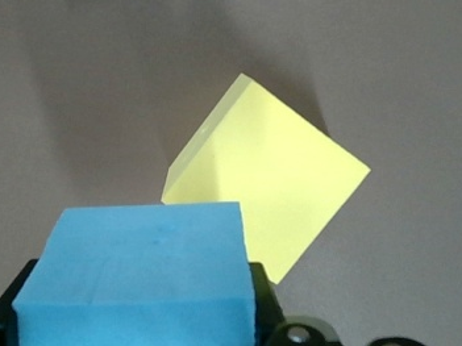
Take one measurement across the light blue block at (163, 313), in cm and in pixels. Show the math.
Real size: about 5.6 cm
Edges: (19, 319), (253, 310)
Apparent size = sqrt((253 - 19)^2 + (319 - 310)^2) = 234 px
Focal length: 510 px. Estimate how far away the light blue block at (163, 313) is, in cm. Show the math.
Depth = focal length * real size / apparent size = 510 * 5.6 / 234 = 12.2 cm
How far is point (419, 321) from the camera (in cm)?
27.5
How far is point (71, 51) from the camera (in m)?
0.263
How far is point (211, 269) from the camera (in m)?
0.132
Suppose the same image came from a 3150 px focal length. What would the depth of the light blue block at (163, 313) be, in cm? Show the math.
Depth = focal length * real size / apparent size = 3150 * 5.6 / 234 = 75.4 cm
